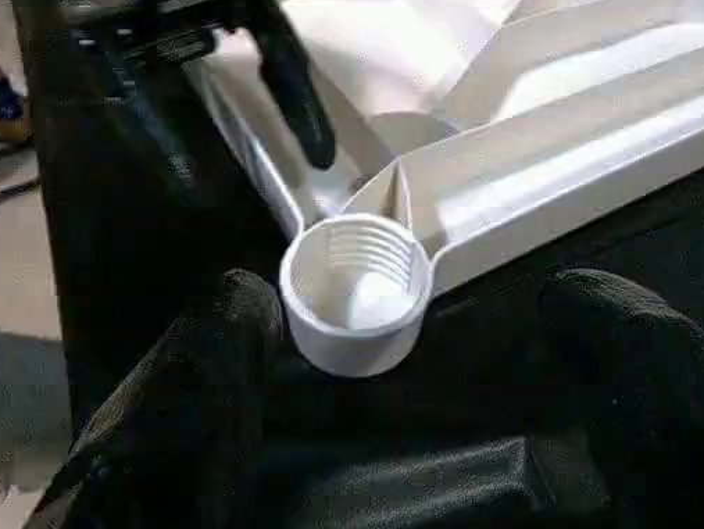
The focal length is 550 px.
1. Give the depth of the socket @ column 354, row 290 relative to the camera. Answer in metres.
around 0.225 metres
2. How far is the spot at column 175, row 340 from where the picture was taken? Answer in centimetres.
around 7.5 centimetres
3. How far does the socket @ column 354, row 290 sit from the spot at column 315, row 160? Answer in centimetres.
around 6.5 centimetres
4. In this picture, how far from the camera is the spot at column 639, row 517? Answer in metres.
around 0.074 metres
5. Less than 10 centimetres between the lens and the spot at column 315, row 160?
no
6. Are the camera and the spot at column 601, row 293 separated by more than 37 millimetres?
yes
